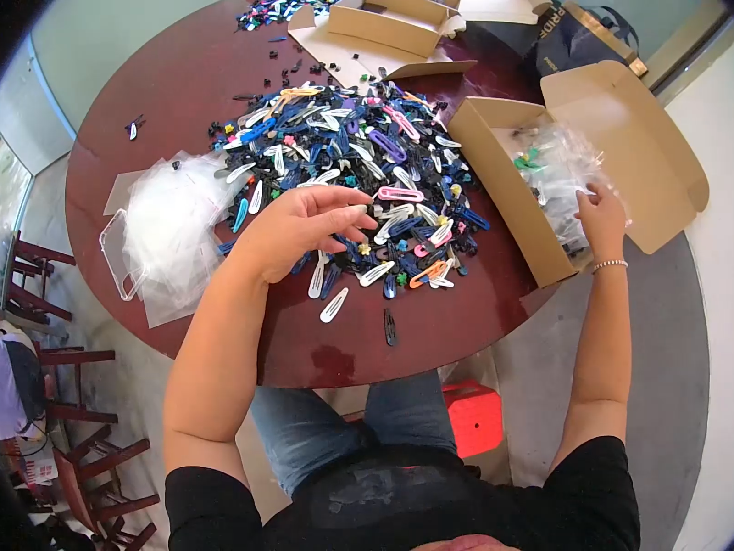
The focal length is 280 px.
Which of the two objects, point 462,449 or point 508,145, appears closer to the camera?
point 508,145

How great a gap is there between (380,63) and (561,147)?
41.6 centimetres

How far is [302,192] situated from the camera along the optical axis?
0.832ft

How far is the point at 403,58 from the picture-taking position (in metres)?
0.500

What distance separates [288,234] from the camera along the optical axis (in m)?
0.227

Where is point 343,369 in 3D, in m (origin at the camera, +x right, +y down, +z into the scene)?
(-0.028, 0.110, 0.318)

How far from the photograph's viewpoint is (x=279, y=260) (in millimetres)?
236

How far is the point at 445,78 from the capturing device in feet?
1.882

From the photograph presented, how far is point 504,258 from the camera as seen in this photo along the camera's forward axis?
409 mm

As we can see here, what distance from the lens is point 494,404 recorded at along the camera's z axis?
0.883 m

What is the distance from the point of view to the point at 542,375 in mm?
886

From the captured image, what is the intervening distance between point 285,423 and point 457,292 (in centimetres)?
38.8

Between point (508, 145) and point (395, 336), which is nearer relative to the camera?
point (395, 336)

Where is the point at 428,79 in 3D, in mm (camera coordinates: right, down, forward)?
(144, -489, 569)

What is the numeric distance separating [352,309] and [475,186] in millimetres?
278

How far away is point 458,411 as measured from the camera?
85.6 centimetres

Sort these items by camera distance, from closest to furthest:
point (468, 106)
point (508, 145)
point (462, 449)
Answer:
point (468, 106)
point (508, 145)
point (462, 449)

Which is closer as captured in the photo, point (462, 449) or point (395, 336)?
point (395, 336)

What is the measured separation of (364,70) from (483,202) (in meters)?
0.367

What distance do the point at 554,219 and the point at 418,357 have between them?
0.334m

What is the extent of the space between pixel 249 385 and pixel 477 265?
0.342 meters

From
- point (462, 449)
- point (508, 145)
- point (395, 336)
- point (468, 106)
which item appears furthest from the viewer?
point (462, 449)

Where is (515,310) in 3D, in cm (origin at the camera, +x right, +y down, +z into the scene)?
(22.8, 5.5, 39.0)
